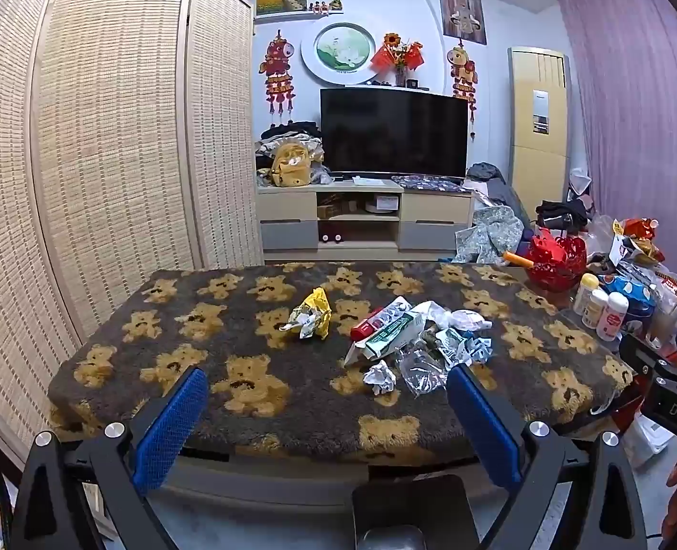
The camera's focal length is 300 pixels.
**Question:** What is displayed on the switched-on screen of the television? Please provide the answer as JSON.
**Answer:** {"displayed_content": null, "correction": "The television screen is dark and appears to be switched off."}

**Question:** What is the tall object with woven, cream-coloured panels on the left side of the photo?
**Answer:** It is a folding screen used as a room divider.

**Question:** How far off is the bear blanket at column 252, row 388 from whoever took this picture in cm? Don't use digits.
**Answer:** Forty centimetres

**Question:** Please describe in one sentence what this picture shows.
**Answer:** The picture shows two robotic gripper arms with blue pads in front of a cloth-covered table strewn with crumpled wrappers and packaging, in a living room with a television, a folding screen and festive wall decorations.

